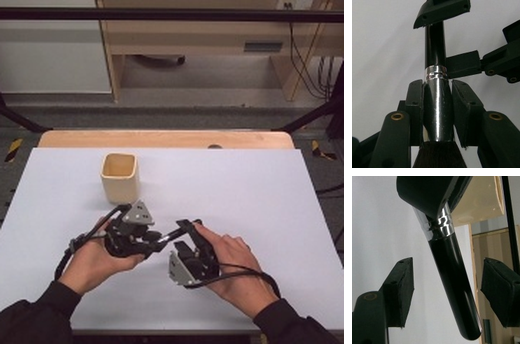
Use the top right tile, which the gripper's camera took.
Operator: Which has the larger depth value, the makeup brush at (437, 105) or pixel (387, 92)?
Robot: pixel (387, 92)
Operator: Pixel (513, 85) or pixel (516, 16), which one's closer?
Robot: pixel (513, 85)
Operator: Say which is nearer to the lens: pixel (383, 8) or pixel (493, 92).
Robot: pixel (493, 92)
